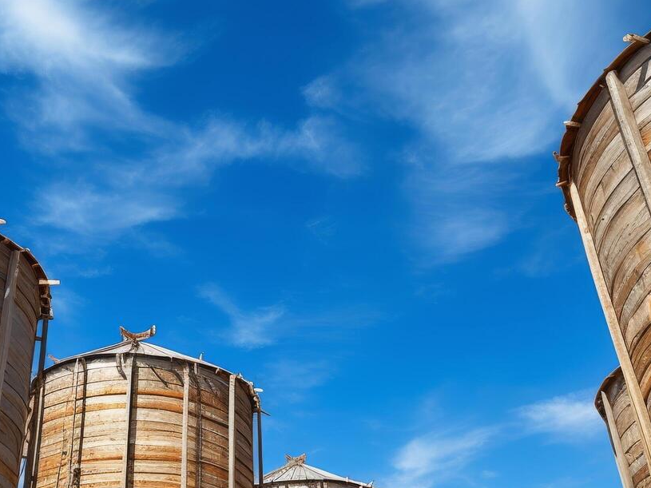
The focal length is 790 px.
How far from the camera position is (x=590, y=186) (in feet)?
41.9

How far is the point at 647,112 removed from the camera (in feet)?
37.8

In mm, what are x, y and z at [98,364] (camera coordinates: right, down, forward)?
(-5723, 3035, 19181)

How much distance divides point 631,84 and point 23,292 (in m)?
10.6

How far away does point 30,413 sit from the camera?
20.5 metres

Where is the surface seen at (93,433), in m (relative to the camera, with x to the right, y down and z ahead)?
(-5.57, 4.53, 18.13)

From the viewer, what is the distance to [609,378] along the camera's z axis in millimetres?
21206

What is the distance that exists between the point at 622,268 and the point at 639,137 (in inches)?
70.3

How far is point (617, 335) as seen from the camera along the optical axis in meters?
12.2

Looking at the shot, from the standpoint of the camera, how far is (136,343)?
19.8 metres

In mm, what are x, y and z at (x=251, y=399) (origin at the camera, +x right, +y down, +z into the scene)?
(-2109, 4364, 21834)

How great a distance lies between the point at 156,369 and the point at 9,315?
21.4 feet

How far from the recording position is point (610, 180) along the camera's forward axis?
12021mm

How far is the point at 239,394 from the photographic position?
2110 cm

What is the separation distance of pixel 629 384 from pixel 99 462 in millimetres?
11603

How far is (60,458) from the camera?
59.4ft

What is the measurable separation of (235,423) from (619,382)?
9.63 metres

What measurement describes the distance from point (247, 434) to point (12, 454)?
351 inches
